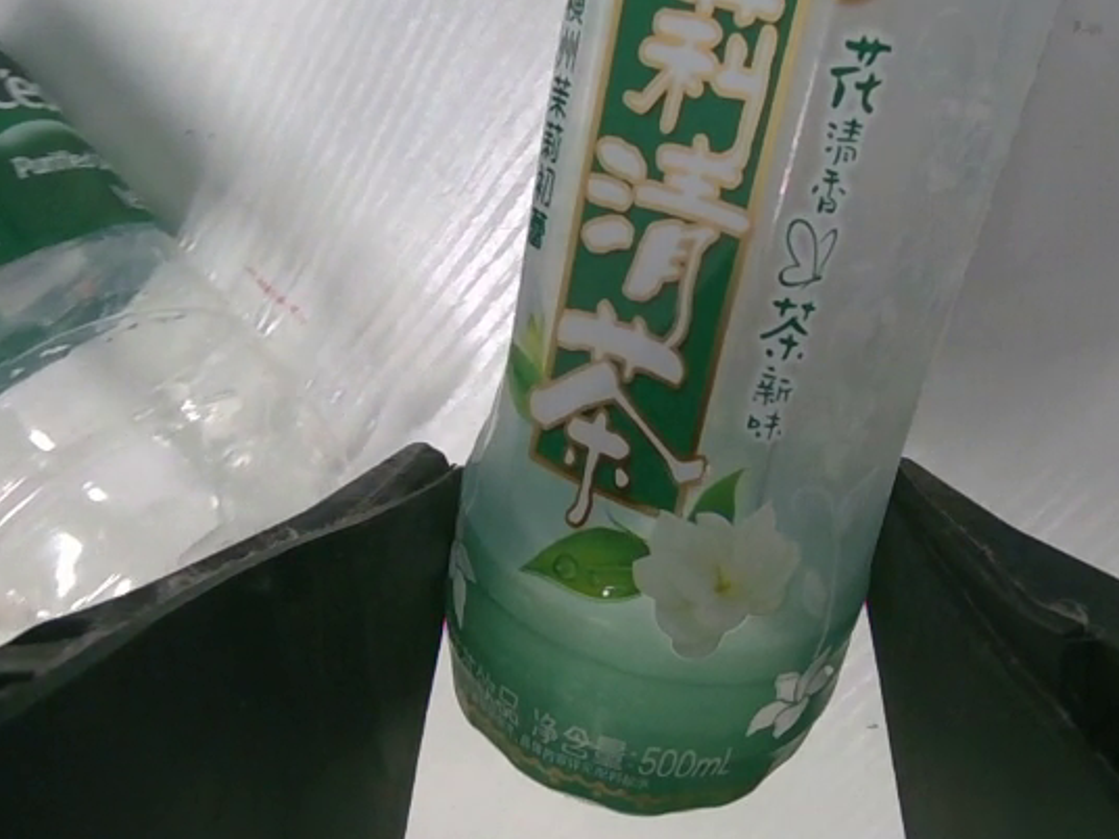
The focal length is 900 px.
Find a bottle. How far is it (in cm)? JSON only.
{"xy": [813, 7], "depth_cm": 8.5}
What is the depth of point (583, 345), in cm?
10.0
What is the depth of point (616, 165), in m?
0.094
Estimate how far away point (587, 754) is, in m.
0.112
